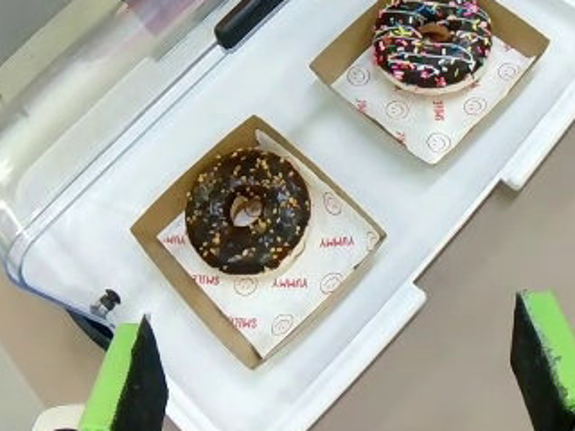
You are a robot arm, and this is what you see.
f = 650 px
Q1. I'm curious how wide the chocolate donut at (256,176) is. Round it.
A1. ~9cm

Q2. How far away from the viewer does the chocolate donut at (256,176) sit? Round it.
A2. ~47cm

